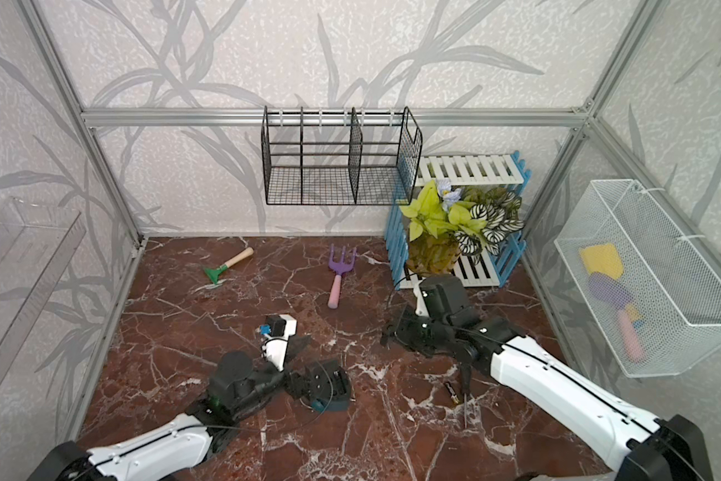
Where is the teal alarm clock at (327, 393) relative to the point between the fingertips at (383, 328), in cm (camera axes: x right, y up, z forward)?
-11.4, -14.5, 4.0
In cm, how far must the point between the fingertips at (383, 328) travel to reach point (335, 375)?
16.0
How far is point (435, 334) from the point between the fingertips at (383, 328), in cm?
16.8
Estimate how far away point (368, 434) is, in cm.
86.0
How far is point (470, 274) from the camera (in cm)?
111.8
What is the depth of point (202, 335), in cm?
102.5
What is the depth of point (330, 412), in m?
0.887
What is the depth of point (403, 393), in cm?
91.9
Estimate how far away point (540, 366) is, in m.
0.527
